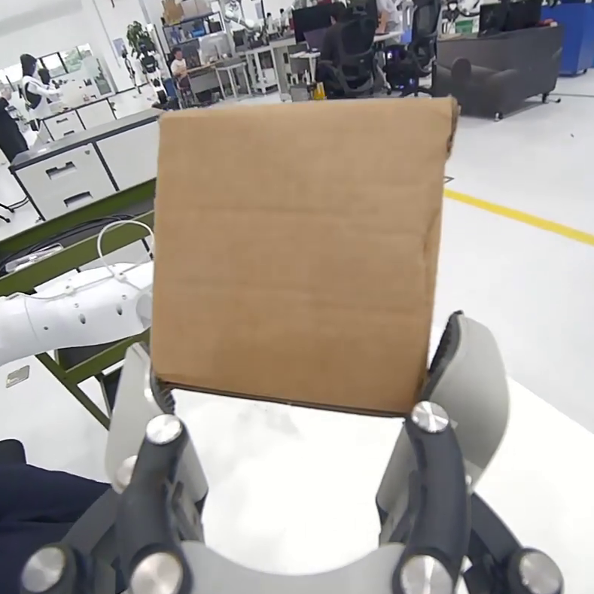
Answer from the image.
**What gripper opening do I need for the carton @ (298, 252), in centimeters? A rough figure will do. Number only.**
8

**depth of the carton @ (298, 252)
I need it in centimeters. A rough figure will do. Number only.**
9

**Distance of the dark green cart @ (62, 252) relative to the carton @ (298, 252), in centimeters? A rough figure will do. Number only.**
104

